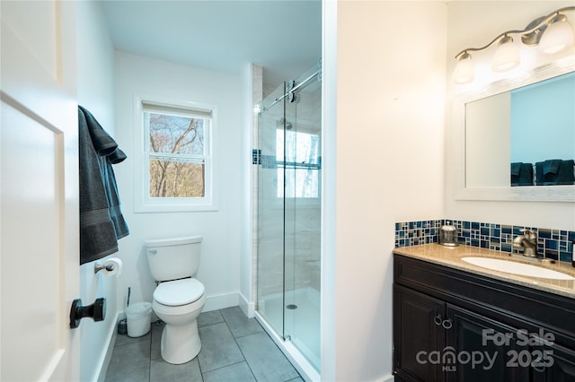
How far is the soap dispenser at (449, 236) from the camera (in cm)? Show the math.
Edges: (448, 222), (448, 246)
Physical span ≈ 15.8 cm
Span in pixels = 246 - 222 = 24 px
Focal length ≈ 250 px
Distance = focal length · physical span / span in pixels = 250 · 15.8 / 24 = 164.6 cm
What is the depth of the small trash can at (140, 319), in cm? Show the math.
Edges: (138, 302), (138, 337)
Physical span ≈ 29.5 cm
Span in pixels = 337 - 302 = 35 px
Distance = focal length · physical span / span in pixels = 250 · 29.5 / 35 = 210.7 cm
